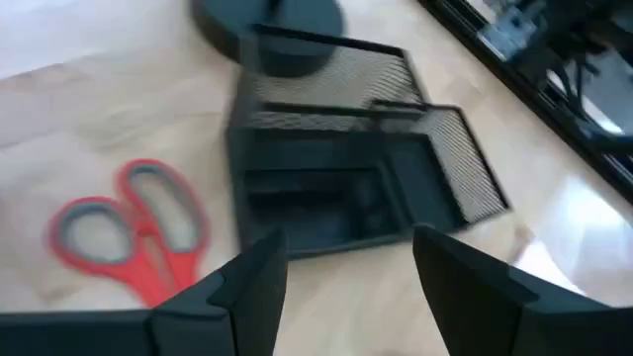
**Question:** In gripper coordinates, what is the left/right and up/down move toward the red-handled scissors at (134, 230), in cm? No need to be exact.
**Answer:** The alignment correction needed for the red-handled scissors at (134, 230) in the gripper's own frame is 12 centimeters to the left and 4 centimeters down.

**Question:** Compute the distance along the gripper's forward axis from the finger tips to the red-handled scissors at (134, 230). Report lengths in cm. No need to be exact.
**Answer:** The red-handled scissors at (134, 230) lie ahead of the gripper tips, along the gripper axis, by 7 centimeters.

